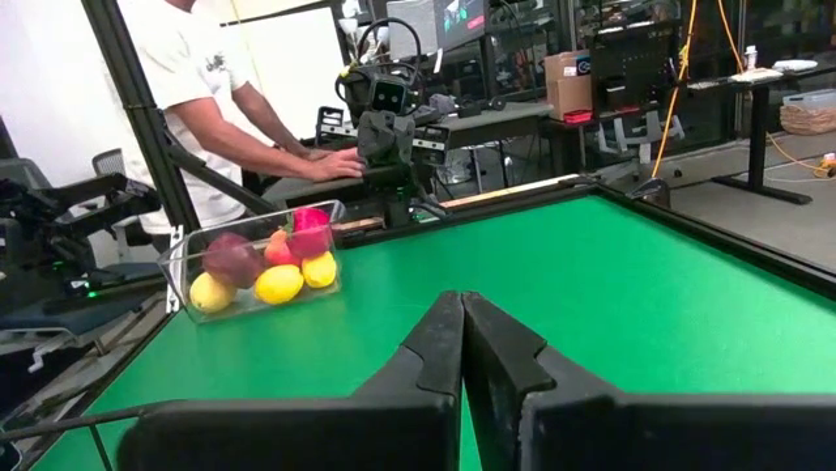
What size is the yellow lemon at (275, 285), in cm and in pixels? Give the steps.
True size ≈ 6.5 cm
Endpoints: (254, 293), (301, 277)
Size in pixels = √((301 - 254)² + (293 - 277)²) = 50 px
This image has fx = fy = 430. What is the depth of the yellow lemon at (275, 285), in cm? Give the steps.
Depth = focal length · true size / size in pixels = 430 · 6.5 / 50 = 55.9 cm
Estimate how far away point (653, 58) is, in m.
2.320
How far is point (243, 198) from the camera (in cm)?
73.0
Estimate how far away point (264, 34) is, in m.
3.074
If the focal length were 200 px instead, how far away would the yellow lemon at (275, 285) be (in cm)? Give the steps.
Depth = focal length · true size / size in pixels = 200 · 6.5 / 50 = 26.0 cm
